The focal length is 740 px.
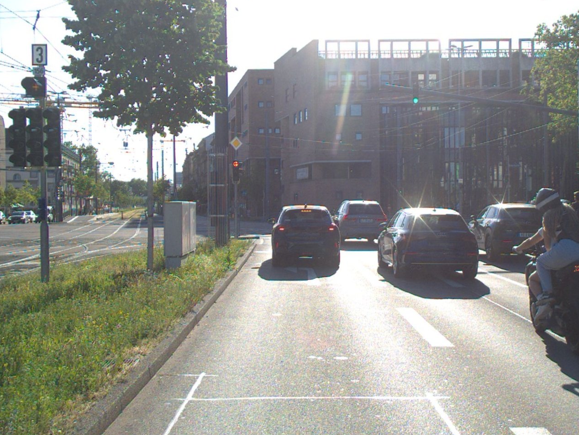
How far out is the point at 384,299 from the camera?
11.9 m

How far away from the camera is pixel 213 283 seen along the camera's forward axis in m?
12.1

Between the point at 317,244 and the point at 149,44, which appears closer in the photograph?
the point at 149,44

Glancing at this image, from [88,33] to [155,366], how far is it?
7.97 metres

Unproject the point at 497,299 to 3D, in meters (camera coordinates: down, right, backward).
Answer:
(1.28, 3.38, -11.83)

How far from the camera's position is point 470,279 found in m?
15.2

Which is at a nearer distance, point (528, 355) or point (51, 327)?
point (528, 355)

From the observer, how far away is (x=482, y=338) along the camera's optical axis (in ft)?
27.7

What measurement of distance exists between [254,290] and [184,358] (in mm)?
5573

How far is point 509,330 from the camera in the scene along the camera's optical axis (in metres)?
9.03

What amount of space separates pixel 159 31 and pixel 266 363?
741cm

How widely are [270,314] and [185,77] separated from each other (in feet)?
15.9

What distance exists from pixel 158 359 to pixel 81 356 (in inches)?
26.6

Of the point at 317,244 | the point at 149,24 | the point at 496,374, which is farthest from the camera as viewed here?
the point at 317,244

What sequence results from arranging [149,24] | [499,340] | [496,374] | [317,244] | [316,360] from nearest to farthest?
[496,374]
[316,360]
[499,340]
[149,24]
[317,244]

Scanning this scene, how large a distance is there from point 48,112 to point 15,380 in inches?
393

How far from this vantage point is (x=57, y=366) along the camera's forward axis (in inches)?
265

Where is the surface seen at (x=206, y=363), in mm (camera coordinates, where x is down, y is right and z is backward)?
(1337, -797, -7179)

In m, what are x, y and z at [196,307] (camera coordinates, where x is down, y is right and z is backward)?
(1.17, -1.27, -10.24)

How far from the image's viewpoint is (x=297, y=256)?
18.5 m

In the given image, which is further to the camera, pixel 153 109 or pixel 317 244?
pixel 317 244

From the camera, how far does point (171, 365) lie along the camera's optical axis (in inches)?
280

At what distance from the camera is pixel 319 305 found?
1119cm
